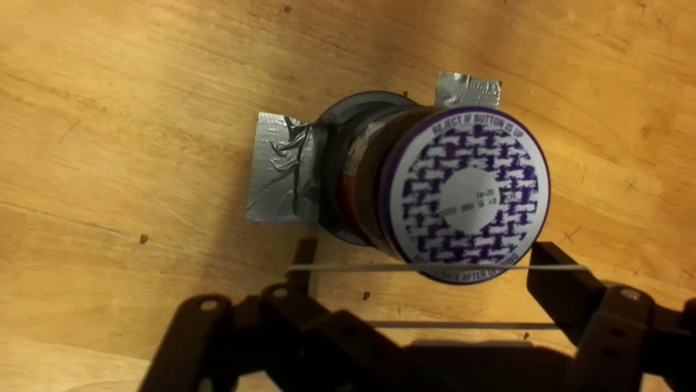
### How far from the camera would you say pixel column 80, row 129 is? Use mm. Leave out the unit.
232

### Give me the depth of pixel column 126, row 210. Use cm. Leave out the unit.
24.2

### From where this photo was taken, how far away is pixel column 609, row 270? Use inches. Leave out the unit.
12.7

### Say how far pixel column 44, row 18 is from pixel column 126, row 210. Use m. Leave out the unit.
0.114

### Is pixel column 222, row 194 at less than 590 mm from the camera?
yep

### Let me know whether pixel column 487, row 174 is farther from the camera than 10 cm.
yep

